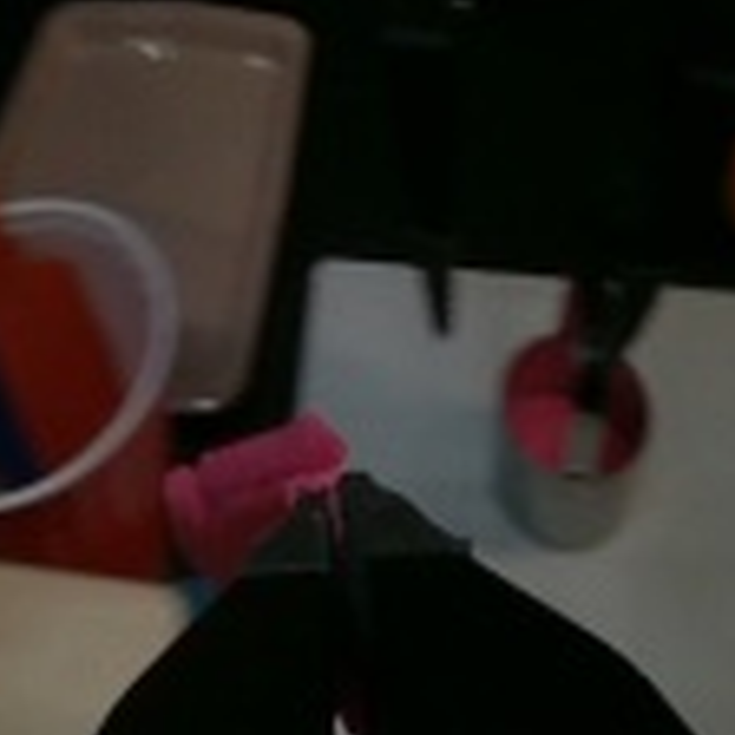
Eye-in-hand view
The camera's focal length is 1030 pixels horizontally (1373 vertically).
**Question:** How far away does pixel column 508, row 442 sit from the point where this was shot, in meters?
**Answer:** 0.371 meters.

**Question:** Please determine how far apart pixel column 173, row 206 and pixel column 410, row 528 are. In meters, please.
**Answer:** 0.362 meters.

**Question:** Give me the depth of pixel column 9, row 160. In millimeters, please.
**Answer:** 480 millimeters.

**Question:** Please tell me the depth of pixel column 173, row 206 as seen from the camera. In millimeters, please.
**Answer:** 466 millimeters.

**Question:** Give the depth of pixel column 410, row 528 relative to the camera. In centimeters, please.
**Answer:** 12.4 centimeters.

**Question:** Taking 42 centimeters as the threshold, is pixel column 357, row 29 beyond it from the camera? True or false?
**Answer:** True.

